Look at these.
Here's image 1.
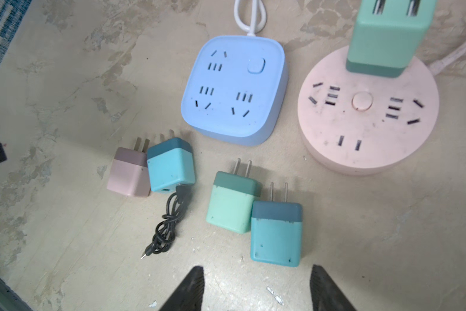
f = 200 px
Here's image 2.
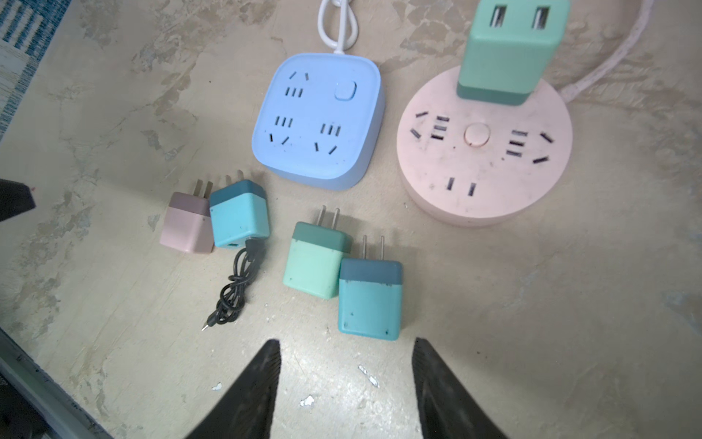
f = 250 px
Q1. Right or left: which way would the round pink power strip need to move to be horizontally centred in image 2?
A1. left

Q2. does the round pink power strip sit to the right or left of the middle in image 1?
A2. right

